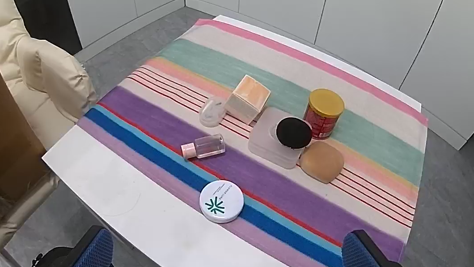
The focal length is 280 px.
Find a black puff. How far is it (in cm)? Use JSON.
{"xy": [294, 132], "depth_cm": 38.6}
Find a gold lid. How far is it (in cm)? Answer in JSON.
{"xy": [324, 113], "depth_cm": 37.9}
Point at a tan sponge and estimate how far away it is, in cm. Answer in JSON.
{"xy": [322, 161], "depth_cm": 38.2}
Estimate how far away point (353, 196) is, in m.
0.368
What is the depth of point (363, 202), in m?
0.362
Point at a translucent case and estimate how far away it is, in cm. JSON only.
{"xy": [269, 141], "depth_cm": 39.0}
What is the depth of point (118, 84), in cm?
49.0
